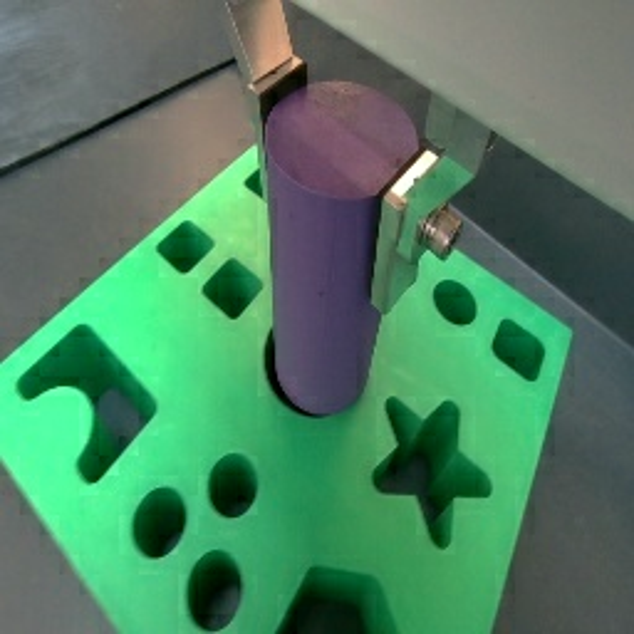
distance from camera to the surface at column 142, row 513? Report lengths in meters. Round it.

About 0.17 meters.

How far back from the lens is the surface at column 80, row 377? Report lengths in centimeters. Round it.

22 centimeters from the camera.

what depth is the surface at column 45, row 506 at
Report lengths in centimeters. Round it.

About 16 centimeters from the camera.

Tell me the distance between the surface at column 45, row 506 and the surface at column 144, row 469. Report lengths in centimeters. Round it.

It comes to 4 centimeters.

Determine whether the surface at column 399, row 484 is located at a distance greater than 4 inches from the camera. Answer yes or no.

Yes.

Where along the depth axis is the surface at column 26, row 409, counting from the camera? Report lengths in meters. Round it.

About 0.18 meters from the camera.

